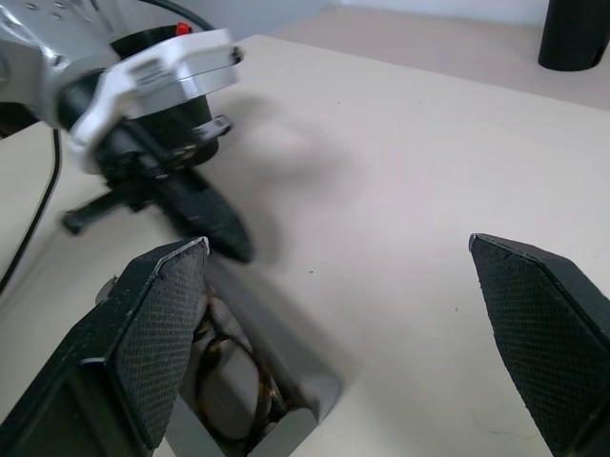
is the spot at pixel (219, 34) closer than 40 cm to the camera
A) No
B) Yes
B) Yes
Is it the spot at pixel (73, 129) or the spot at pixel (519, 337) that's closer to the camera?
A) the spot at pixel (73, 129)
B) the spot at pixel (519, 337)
B) the spot at pixel (519, 337)
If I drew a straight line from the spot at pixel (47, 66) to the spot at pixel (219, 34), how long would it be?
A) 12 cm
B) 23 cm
A) 12 cm
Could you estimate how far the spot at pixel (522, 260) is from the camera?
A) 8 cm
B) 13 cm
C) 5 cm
A) 8 cm
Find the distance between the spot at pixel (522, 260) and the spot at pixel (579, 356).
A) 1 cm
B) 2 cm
B) 2 cm
